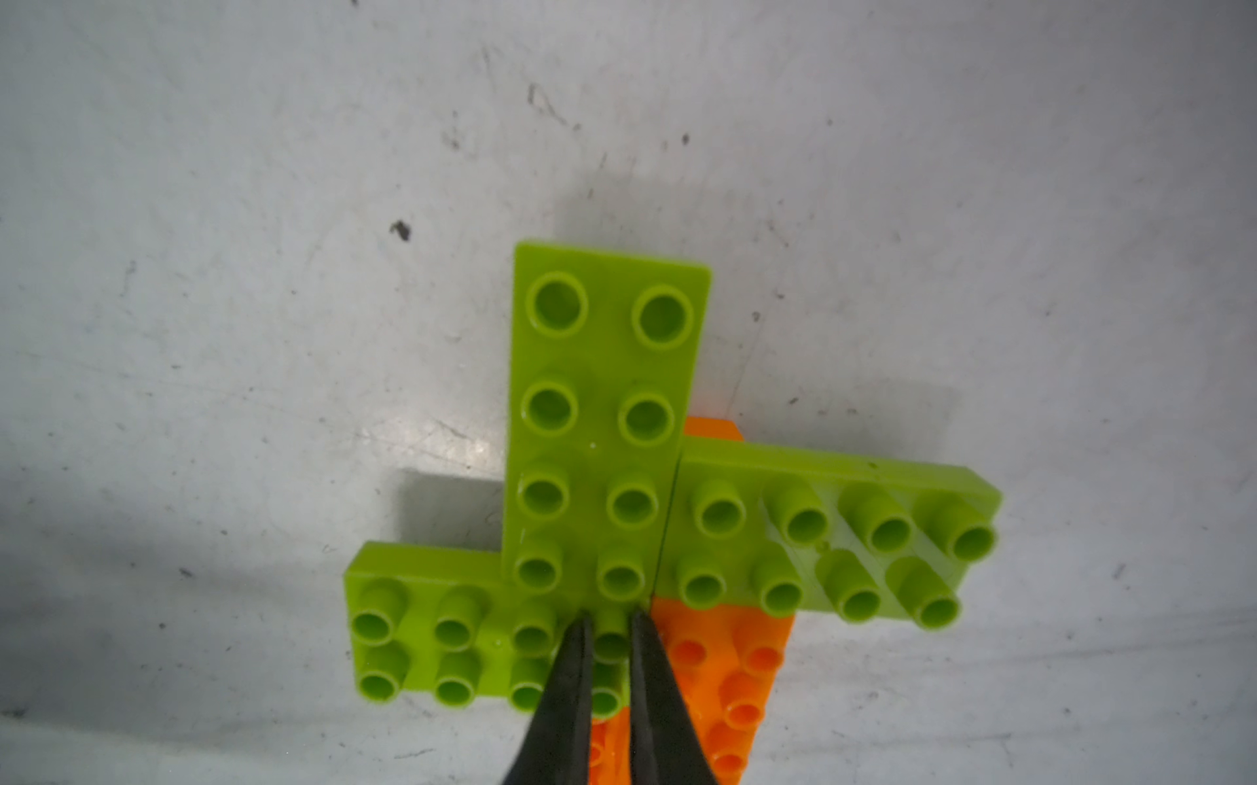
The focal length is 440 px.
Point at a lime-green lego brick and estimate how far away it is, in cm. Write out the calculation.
Location: (840, 494)
Endpoints: (669, 518), (985, 554)
Size in pixels = √((985 − 669)² + (554 − 518)²) = 318 px
True size ≈ 6.2 cm
Depth = focal length × true size ÷ size in pixels = 440 × 6.2 ÷ 318 = 8.6 cm
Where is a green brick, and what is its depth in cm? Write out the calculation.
Location: (447, 633)
Endpoints: (453, 706), (464, 550)
Size in pixels = √((464 − 453)² + (706 − 550)²) = 156 px
True size ≈ 3.5 cm
Depth = focal length × true size ÷ size in pixels = 440 × 3.5 ÷ 156 = 9.9 cm
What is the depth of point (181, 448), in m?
0.10
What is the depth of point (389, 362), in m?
0.09
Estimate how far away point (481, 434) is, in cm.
10.0
